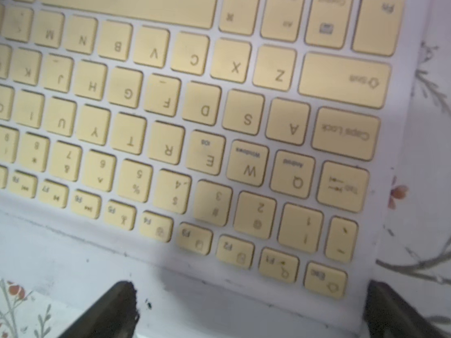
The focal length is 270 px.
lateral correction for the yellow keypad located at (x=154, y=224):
left 0.04 meters
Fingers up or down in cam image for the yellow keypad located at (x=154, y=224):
up
